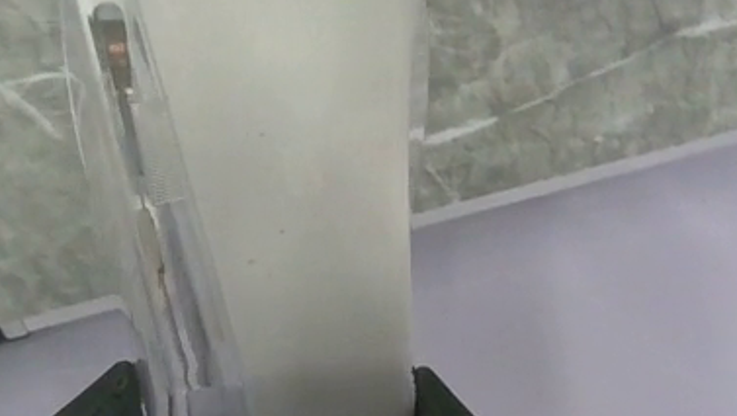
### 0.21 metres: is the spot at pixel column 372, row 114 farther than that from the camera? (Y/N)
N.

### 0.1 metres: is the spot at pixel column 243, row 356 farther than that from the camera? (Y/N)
Y.

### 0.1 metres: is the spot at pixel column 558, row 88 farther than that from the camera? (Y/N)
Y.

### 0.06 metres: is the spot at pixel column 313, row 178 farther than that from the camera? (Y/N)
Y.

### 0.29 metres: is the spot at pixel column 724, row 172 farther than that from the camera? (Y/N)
Y.

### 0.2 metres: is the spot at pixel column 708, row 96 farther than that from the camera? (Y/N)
Y.

